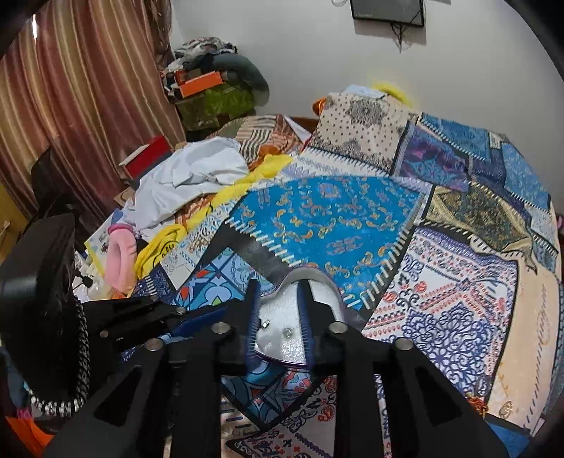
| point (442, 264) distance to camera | 19.8 centimeters. |
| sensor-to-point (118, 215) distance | 71.0 centimeters. |
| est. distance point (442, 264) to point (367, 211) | 12.7 centimeters. |
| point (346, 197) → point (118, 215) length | 84.0 centimeters. |
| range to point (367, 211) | 28.0 centimeters. |
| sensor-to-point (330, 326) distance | 8.1 centimeters. |
